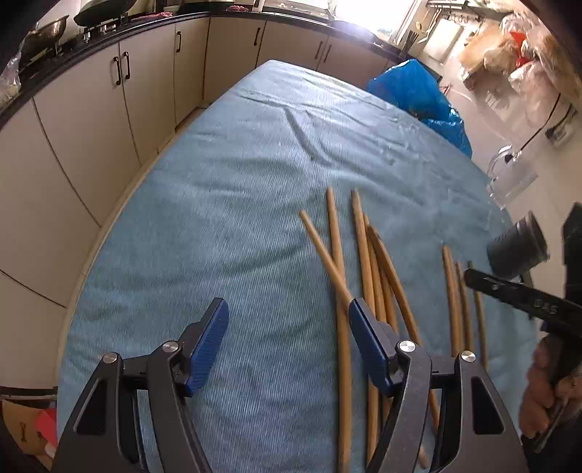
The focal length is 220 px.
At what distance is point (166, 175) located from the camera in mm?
158

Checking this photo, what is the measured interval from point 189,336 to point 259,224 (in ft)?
0.33

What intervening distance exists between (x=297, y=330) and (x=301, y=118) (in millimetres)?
241

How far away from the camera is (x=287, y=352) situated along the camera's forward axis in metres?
0.12

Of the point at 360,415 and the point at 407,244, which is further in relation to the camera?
the point at 407,244

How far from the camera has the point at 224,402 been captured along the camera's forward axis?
0.10 m

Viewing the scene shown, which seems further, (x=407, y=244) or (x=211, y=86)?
(x=211, y=86)

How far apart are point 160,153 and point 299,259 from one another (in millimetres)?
1301

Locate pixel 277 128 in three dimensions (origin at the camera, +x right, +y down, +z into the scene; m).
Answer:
(-0.012, -0.127, 0.225)

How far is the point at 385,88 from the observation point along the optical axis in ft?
1.69

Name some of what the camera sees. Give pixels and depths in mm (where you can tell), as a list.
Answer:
- glass jug [509,178]
- black utensil holder [517,247]
- blue plastic bag [415,94]: 542 mm

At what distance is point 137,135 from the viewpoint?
790 mm

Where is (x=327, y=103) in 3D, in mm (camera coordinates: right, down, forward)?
(61, -218, 297)

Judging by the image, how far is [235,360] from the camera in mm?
114

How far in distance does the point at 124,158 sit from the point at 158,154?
0.33 meters

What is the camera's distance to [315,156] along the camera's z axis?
0.710 ft

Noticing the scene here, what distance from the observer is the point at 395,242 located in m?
0.19
